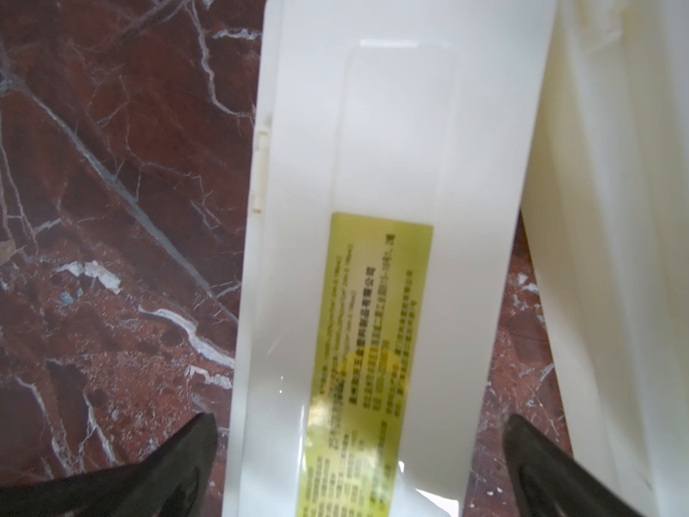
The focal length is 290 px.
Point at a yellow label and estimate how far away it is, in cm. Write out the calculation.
Location: (378, 250)
Endpoints: (315, 364), (409, 376)
Apparent span = sqrt((409 - 315)^2 + (376 - 364)^2) = 95 px
Actual span: about 3.0 cm
Distance from the camera = focal length * actual span / apparent span = 290 * 3.0 / 95 = 9.2 cm
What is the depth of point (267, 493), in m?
0.100
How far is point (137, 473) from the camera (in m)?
0.069
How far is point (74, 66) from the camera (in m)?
0.198
